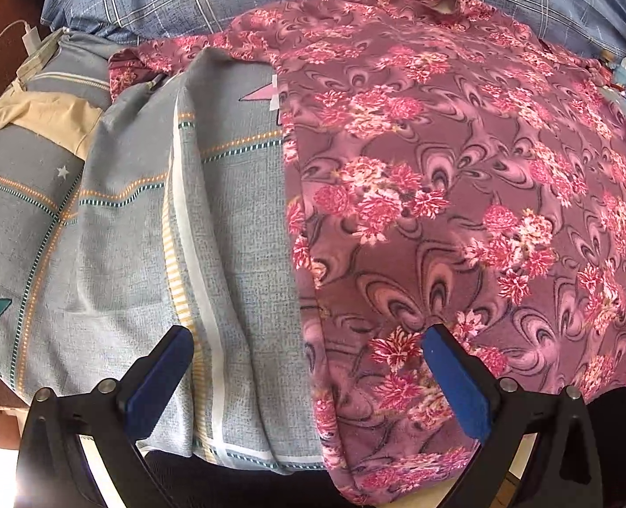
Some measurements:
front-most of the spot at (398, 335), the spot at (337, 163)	the spot at (398, 335)
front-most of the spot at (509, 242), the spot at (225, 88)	the spot at (509, 242)
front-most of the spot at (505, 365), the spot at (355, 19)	the spot at (505, 365)
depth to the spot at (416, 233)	5.3 in
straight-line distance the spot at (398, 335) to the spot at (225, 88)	9.8 in
